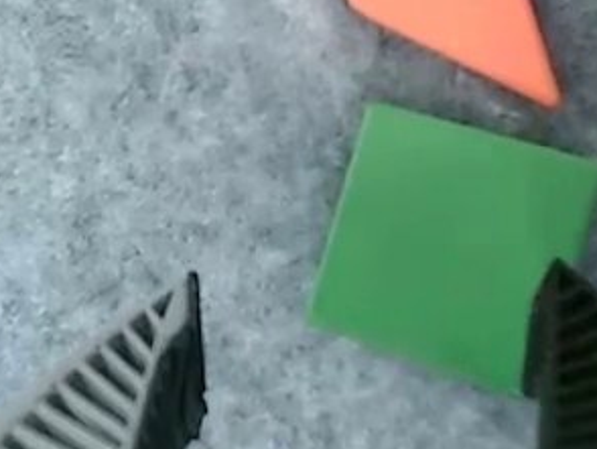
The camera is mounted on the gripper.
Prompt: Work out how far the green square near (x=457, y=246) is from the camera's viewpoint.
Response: 13.4 centimetres

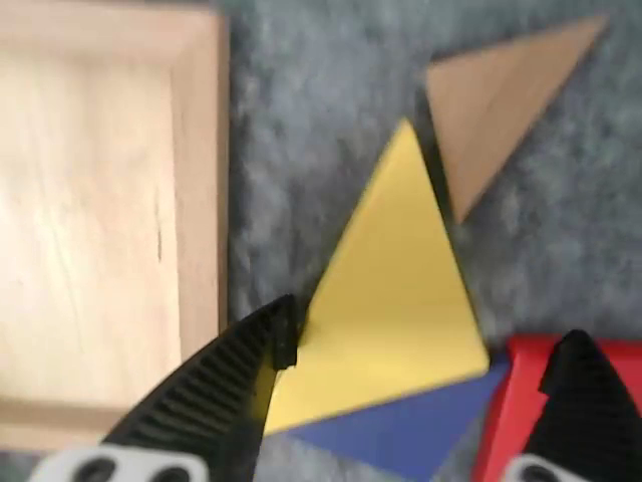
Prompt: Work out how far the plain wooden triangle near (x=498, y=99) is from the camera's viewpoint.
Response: 9.2 centimetres

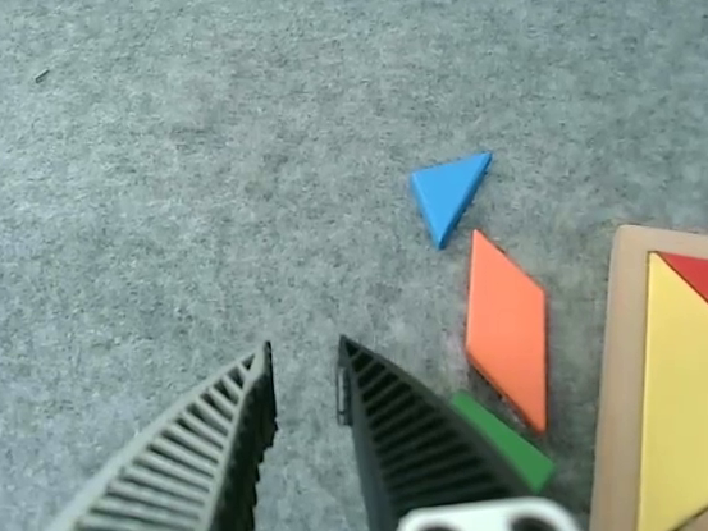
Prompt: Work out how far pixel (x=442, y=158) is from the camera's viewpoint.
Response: 24.4 centimetres

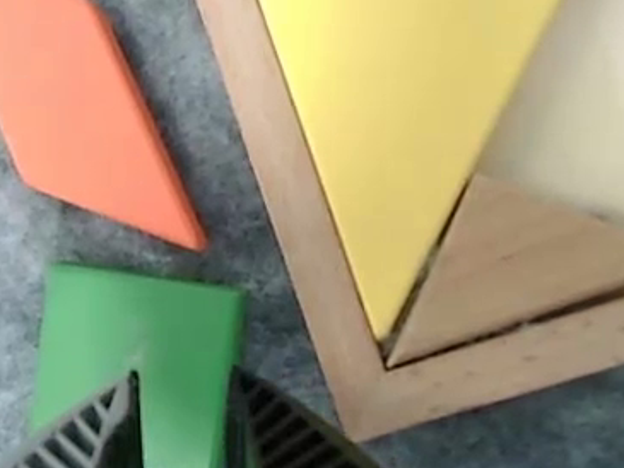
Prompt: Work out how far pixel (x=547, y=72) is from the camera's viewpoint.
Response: 13.6 centimetres

